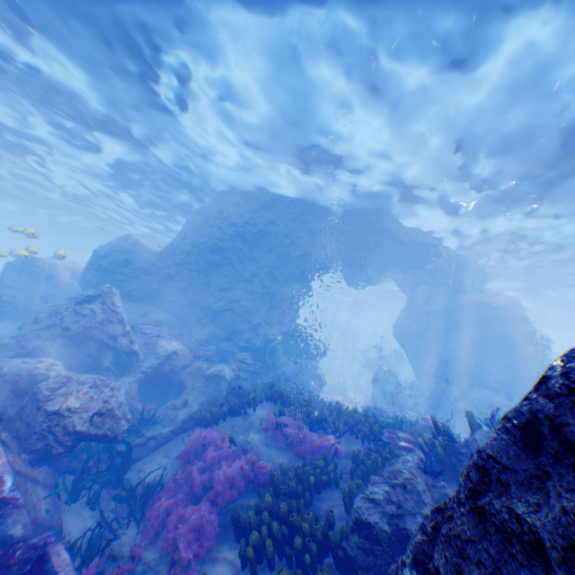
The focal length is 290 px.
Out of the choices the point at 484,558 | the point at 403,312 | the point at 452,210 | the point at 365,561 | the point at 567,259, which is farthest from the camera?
the point at 403,312

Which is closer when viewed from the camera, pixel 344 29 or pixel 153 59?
pixel 344 29

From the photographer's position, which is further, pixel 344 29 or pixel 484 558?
pixel 344 29

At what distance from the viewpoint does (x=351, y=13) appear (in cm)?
737

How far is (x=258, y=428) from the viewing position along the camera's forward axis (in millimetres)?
9508

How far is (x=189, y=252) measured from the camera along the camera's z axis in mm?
16172

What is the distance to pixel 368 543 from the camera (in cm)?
439

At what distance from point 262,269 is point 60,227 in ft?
109

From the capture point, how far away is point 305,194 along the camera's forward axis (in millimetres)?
16984

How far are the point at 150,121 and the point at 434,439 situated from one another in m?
15.9

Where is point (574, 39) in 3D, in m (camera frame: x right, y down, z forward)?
(7.07, -6.10, 7.09)

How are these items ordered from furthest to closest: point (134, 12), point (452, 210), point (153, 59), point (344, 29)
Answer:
point (452, 210), point (153, 59), point (134, 12), point (344, 29)

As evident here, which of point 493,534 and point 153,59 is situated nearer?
point 493,534

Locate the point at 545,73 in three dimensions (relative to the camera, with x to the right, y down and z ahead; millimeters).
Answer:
(7159, -5939, 7969)

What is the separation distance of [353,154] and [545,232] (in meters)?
12.7

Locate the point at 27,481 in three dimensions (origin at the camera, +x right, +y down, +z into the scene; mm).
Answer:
(-5386, 4009, 5953)

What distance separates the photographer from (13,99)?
13.0m

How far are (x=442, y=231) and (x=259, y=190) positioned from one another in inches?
473

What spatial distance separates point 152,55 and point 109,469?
1249cm

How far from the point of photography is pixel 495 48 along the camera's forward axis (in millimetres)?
7566

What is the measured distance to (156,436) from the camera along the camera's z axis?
29.8 ft

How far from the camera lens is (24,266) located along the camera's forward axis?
622 inches

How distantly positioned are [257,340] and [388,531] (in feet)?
39.7
